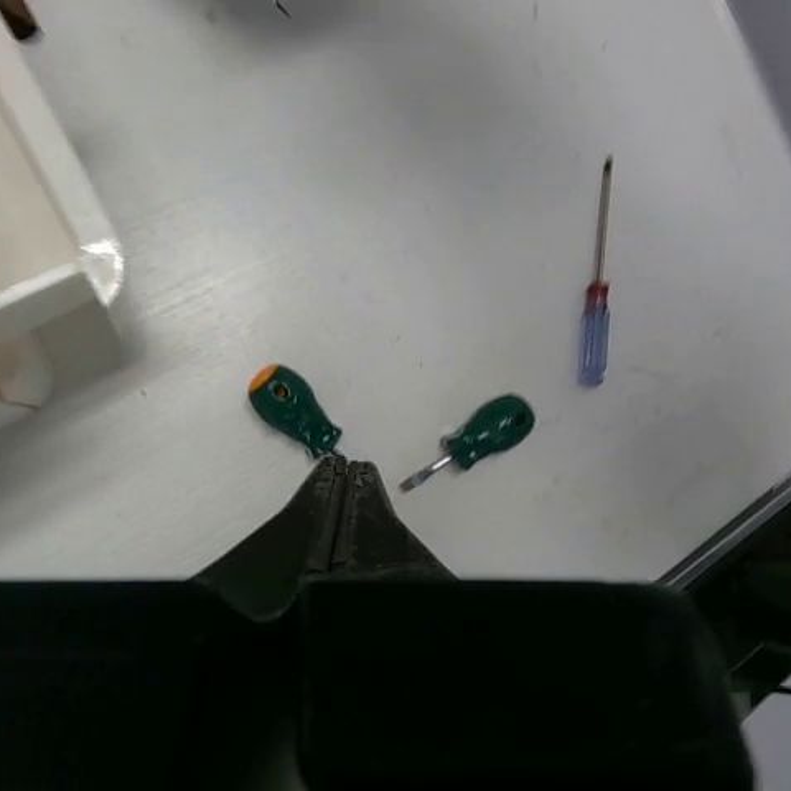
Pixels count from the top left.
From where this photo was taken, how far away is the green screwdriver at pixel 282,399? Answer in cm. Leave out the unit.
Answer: 37.0
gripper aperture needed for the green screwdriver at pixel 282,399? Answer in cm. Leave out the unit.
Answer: 2.9
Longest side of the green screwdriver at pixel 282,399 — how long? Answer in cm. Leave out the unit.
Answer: 6.3
